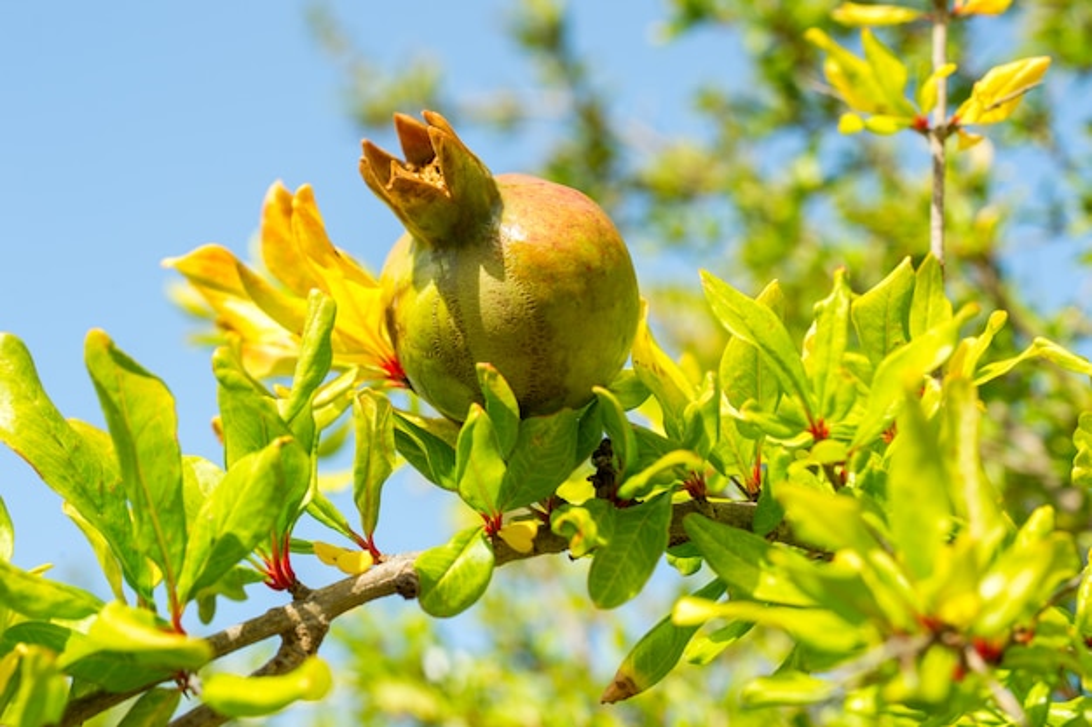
Depth of the unripe pomegranate fruit from the viewer? Roughly is fine.
=> 41 cm
Please tell me the depth of the yellow-green leaf @ (266, 689) as seen from the camera. Roughly is fine.
=> 34 cm
How far do you reckon the unripe pomegranate fruit @ (498, 276) is from the yellow-green leaf @ (266, 689)? Roughly is fine.
=> 12 cm
